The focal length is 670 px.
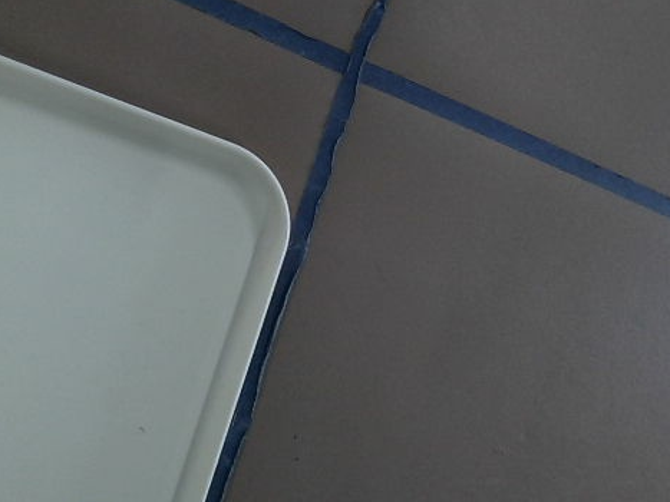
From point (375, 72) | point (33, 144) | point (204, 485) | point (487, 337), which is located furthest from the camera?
point (487, 337)

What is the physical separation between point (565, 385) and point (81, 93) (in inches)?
10.38

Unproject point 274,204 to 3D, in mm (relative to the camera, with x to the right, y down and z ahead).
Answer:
(-25, -20, 280)

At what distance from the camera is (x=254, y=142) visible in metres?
0.285

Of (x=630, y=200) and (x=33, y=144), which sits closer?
(x=33, y=144)

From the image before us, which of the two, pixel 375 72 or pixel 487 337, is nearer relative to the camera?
pixel 375 72

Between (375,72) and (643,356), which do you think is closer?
(375,72)

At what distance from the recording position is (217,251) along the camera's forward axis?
0.278m

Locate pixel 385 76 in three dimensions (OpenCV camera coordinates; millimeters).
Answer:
(23, -79, 304)

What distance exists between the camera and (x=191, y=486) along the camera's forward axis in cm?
27.4

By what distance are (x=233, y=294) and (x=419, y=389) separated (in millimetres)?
100

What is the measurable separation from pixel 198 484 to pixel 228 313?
7.2 centimetres

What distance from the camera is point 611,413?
1.146 ft

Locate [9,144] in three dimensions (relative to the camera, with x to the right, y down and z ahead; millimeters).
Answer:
(-124, -41, 252)

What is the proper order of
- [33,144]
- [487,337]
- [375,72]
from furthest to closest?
1. [487,337]
2. [375,72]
3. [33,144]

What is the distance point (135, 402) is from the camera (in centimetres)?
26.9

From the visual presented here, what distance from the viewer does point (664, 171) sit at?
0.357 metres

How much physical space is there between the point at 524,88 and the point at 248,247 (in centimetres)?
15.6

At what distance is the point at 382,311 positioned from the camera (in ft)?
1.004

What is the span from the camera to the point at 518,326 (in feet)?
1.082

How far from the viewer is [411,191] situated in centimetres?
30.9

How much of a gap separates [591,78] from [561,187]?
0.189ft

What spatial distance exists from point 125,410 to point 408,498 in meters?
0.137
